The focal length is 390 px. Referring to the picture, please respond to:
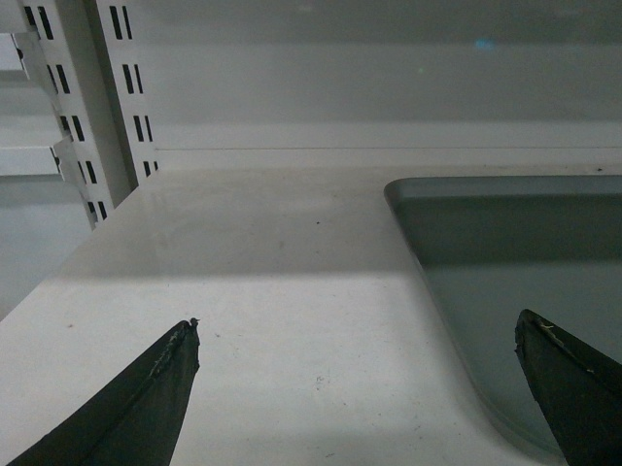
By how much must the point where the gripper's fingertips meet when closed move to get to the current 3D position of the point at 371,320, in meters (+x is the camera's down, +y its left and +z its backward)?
(0.022, -0.020, -0.120)

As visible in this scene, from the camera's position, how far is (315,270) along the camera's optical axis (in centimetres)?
26.6

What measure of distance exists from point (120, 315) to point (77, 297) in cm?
3.8

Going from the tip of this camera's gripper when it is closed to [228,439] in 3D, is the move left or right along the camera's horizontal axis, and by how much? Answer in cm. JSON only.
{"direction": "left", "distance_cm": 4.5}

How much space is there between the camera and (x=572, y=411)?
0.081 m

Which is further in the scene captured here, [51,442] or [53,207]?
[53,207]

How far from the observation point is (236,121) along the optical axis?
430mm

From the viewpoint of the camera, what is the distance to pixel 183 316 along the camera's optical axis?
0.226 meters

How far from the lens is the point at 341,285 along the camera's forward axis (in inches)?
9.80

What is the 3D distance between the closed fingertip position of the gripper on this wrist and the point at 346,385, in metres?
0.092

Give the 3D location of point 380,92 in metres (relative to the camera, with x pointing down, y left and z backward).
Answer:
(-0.161, -0.065, -0.420)

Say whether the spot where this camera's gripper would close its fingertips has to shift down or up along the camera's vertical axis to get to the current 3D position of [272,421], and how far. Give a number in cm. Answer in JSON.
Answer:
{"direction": "down", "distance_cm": 5.3}

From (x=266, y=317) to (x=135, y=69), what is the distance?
321 millimetres

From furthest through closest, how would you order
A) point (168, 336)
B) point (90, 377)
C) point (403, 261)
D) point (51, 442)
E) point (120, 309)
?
point (403, 261) → point (120, 309) → point (90, 377) → point (168, 336) → point (51, 442)

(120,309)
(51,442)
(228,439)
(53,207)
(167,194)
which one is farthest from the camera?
(53,207)

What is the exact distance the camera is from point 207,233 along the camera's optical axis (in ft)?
1.031

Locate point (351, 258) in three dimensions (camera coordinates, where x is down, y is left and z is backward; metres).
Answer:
(0.012, -0.022, -0.278)

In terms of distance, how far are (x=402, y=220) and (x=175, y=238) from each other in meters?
0.182

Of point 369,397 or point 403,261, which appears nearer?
point 369,397

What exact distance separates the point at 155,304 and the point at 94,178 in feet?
0.957

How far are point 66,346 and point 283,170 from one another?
0.288m

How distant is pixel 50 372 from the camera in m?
0.190

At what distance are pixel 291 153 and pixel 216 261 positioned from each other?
20.9 centimetres

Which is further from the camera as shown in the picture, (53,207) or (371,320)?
(53,207)

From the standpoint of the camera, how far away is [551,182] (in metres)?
0.371

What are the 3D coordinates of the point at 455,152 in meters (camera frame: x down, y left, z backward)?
(-0.104, -0.156, -0.454)

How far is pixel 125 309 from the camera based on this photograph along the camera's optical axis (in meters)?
0.232
